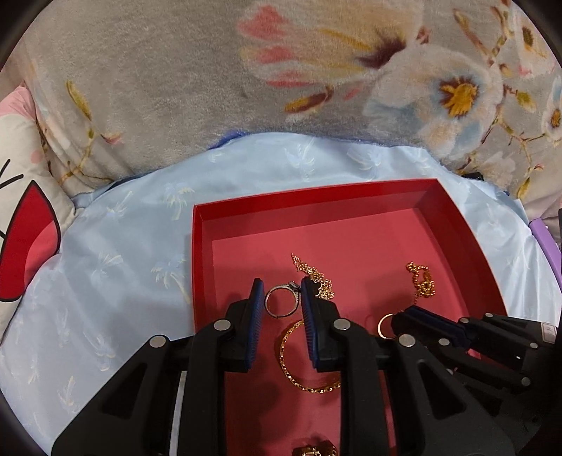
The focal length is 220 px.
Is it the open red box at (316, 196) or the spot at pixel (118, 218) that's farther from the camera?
The spot at pixel (118, 218), it's more distant.
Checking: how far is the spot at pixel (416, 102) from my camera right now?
Roughly 186mm.
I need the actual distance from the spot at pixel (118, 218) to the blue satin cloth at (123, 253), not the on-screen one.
My estimate is 55mm.
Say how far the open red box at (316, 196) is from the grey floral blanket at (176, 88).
Straight line: 188mm.
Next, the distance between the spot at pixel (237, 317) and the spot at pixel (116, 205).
About 245mm apart.
